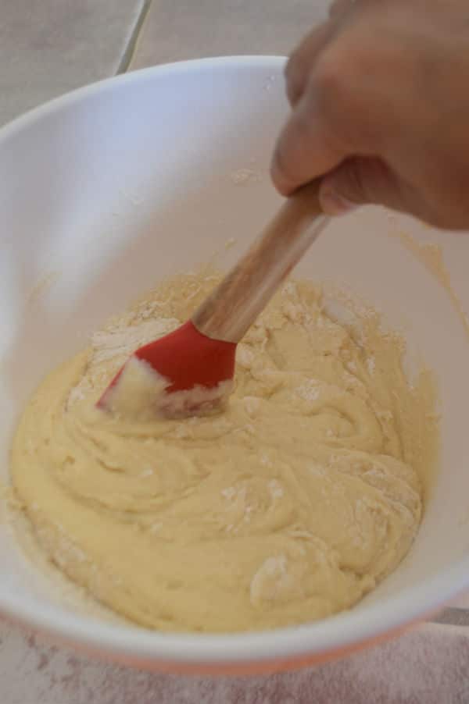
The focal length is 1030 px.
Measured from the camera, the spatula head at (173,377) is 0.489 meters away.
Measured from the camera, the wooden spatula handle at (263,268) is 0.440 meters away.
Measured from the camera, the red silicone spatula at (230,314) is 0.466 meters away.
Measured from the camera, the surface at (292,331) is 0.554 meters away.
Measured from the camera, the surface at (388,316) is 0.537 meters away.
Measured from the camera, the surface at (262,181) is 0.542 meters away.
